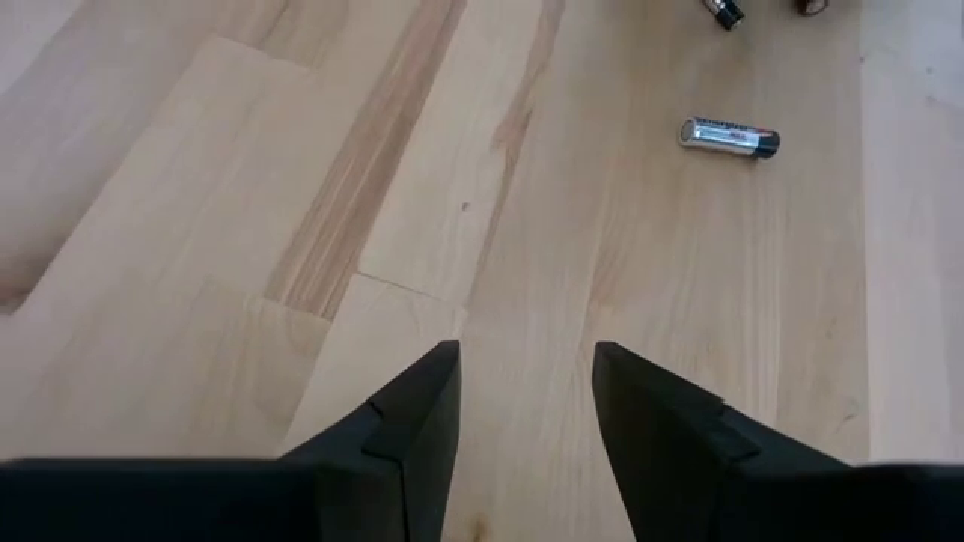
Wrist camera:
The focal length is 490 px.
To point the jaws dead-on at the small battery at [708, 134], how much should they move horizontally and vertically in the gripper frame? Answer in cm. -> right by 10.1 cm; up by 3.5 cm
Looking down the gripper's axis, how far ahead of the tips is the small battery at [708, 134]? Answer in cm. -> about 15.6 cm
